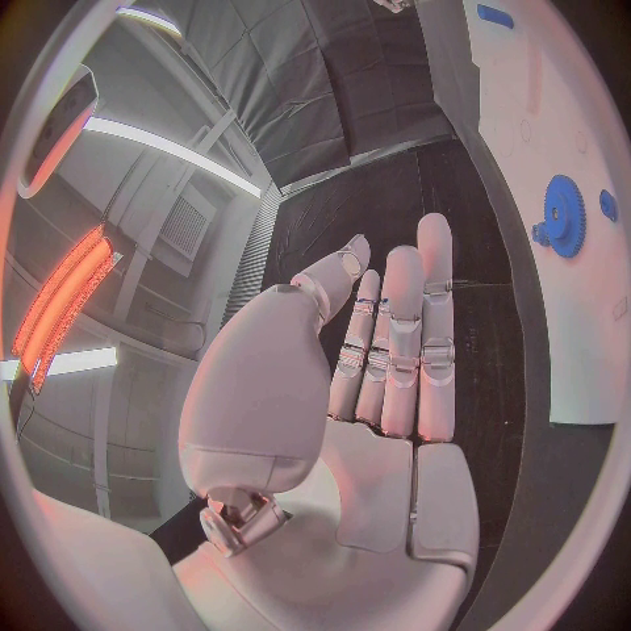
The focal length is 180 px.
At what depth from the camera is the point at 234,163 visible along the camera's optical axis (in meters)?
1.820

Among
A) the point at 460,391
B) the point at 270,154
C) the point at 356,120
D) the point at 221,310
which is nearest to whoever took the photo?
the point at 460,391

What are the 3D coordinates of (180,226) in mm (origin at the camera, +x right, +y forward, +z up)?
(-1345, 1346, 705)

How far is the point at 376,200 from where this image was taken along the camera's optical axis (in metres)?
0.856

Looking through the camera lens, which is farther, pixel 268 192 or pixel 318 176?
pixel 268 192

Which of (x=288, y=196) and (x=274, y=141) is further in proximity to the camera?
(x=288, y=196)

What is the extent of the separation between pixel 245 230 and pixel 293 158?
0.741 m

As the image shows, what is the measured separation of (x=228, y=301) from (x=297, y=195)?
0.853 meters

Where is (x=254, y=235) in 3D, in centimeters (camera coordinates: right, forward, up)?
(-54.2, 138.6, 54.7)

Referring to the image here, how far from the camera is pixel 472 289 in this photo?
1.847ft

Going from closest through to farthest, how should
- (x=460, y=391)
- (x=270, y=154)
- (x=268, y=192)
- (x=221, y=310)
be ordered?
1. (x=460, y=391)
2. (x=270, y=154)
3. (x=221, y=310)
4. (x=268, y=192)

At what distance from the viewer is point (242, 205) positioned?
5.858ft

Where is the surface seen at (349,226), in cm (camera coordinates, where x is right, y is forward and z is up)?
(16.2, 89.5, 38.5)

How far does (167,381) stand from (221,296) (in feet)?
2.713

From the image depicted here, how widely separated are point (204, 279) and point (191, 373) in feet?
2.462

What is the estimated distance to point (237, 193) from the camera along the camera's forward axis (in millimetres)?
1940

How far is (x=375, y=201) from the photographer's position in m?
0.860

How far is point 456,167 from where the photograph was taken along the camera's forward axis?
25.82 inches

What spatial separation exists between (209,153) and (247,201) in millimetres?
688

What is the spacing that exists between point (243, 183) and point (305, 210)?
32.76 inches

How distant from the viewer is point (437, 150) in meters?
0.741

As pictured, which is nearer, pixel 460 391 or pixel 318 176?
pixel 460 391

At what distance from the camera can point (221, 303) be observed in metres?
1.329
